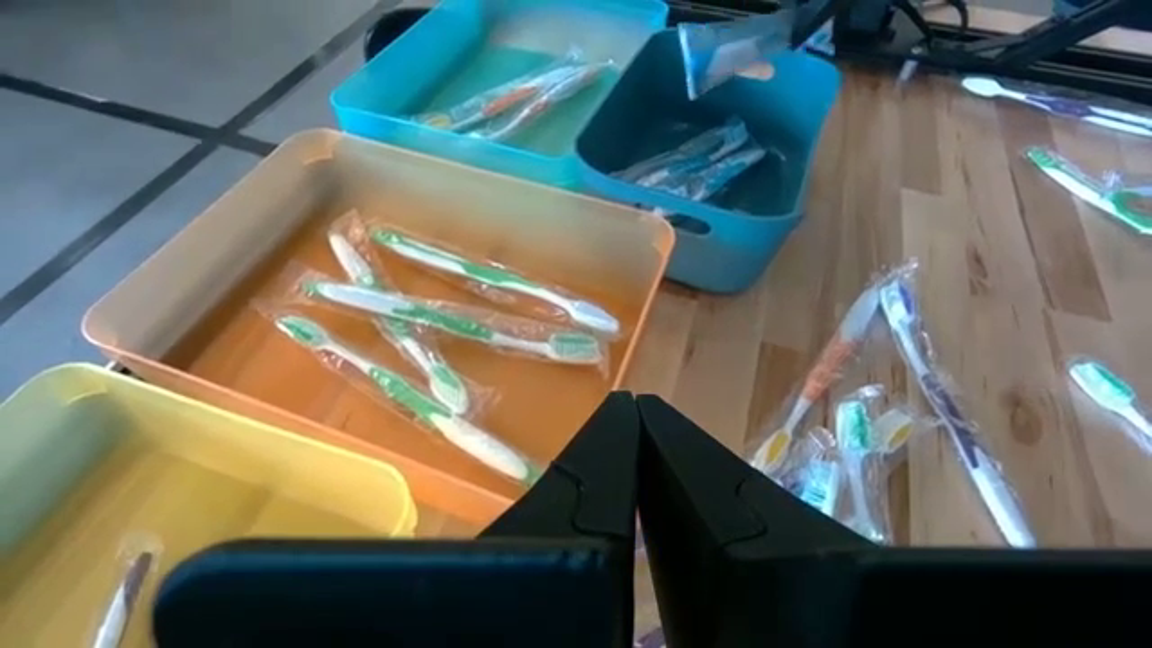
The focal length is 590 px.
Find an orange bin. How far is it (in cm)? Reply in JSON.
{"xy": [177, 324], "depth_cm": 32.6}
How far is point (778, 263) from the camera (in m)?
0.41
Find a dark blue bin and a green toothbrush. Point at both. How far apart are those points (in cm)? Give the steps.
Dark blue bin: pixel (733, 227), depth: about 32.5 cm
Green toothbrush: pixel (569, 348), depth: about 33.9 cm
Offset across the image: about 11.4 cm
Depth offset = 33.9 - 32.5 = 1.4 cm
Distance = sqrt(offset across the image^2 + depth offset^2) = sqrt(11.4^2 + 1.4^2) = 11.5 cm
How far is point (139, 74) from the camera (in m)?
2.15
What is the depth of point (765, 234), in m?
0.33
